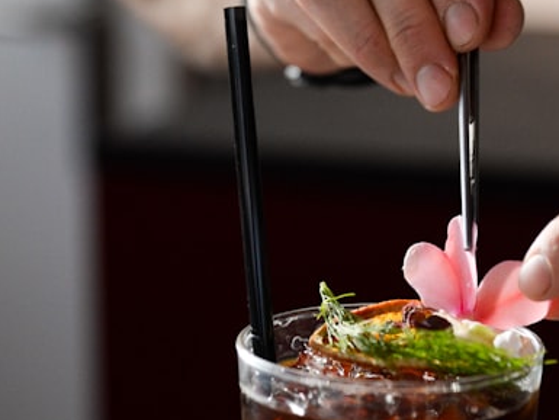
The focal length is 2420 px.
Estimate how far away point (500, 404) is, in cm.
67.6
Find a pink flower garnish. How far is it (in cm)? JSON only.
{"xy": [463, 287], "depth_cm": 70.4}
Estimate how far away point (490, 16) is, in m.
0.74
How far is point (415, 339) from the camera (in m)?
0.68
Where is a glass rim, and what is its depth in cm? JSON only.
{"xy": [384, 381], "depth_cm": 66.6}
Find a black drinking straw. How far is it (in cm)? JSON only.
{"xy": [249, 182], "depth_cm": 70.4}
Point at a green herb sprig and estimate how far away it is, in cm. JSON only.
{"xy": [408, 343], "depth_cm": 67.4}
